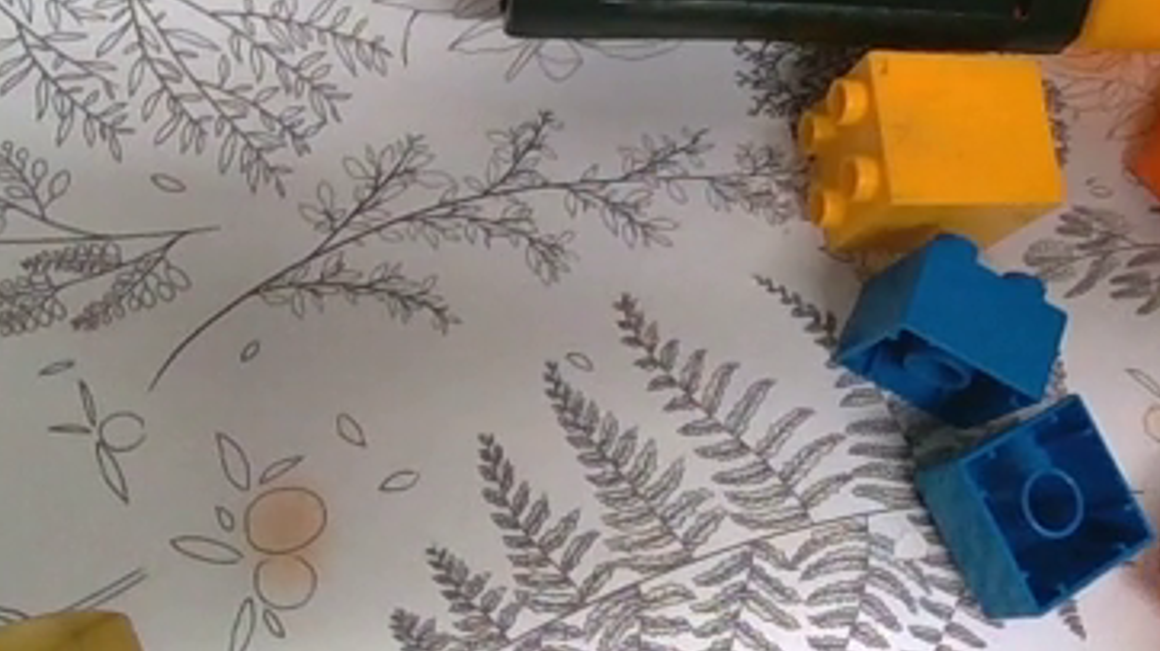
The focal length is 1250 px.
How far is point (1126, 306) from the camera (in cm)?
28.2
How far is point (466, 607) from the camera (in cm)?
21.5
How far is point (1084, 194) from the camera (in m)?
0.288
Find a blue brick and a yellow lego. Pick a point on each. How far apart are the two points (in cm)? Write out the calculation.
Blue brick: pixel (1036, 514), depth ≈ 23.9 cm
Yellow lego: pixel (921, 145), depth ≈ 23.9 cm
Gap across the image ≈ 7.4 cm
Depth gap = 23.9 - 23.9 = 0.0 cm
Total distance = sqrt(gap across the image^2 + depth gap^2) = sqrt(7.4^2 + 0.0^2) = 7.4 cm
